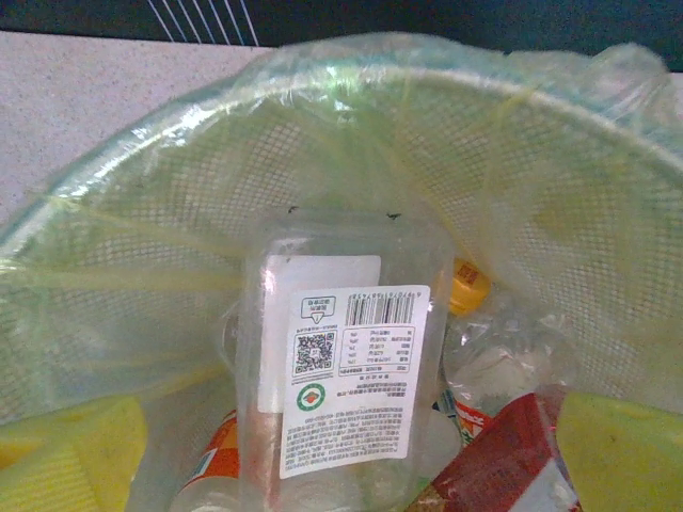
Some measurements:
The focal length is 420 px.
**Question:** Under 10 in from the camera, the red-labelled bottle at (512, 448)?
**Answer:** Yes

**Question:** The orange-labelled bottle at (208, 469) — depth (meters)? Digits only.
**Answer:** 0.217

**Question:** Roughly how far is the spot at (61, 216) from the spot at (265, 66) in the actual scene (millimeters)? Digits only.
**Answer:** 78

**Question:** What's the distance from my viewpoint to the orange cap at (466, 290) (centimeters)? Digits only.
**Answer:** 22.0

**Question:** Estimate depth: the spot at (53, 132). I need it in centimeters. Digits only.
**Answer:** 48.8

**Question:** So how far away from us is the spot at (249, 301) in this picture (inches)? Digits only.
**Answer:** 6.4

